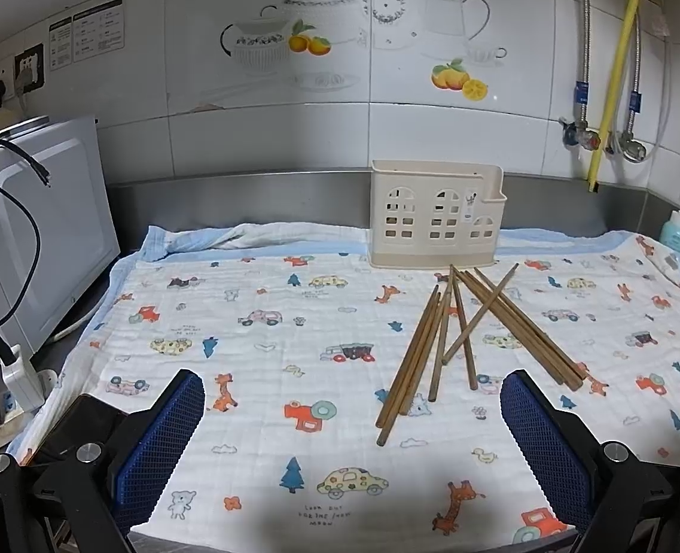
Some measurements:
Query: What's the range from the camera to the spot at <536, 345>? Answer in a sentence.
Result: From the lens, the spot at <536, 345> is about 0.361 m away.
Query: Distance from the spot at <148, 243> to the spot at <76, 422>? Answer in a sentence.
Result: The vector from the spot at <76, 422> to the spot at <148, 243> has a length of 0.367 m.
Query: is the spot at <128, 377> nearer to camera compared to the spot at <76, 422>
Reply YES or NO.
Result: NO
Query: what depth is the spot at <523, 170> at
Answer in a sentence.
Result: The distance from the camera to the spot at <523, 170> is 0.598 m.
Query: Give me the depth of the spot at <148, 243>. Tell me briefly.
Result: The spot at <148, 243> sits 0.567 m from the camera.
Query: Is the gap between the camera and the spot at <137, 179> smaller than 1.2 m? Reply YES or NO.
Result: YES
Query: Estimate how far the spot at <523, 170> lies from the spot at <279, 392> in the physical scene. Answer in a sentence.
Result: Between the spot at <279, 392> and the spot at <523, 170>, the distance is 0.563 m.
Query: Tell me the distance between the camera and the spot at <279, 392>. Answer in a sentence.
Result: From the lens, the spot at <279, 392> is about 0.325 m away.
